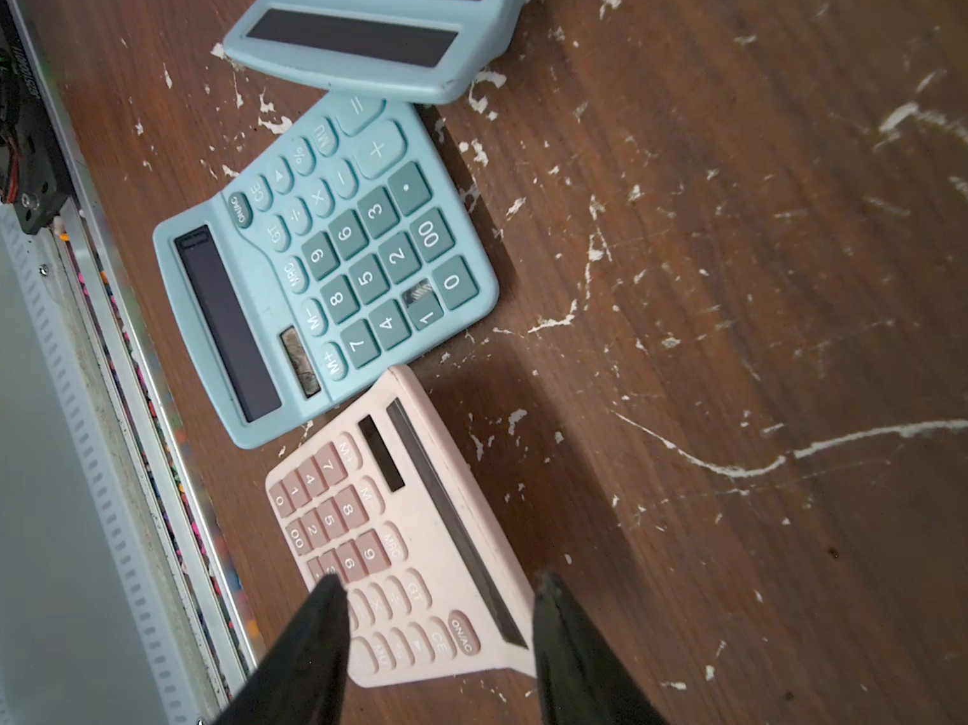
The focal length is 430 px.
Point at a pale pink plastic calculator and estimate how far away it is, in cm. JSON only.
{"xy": [384, 513], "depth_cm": 19.3}
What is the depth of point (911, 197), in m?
0.126
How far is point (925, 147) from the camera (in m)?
0.123
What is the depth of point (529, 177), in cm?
17.5
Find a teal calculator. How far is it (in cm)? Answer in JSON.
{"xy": [328, 269], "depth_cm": 19.6}
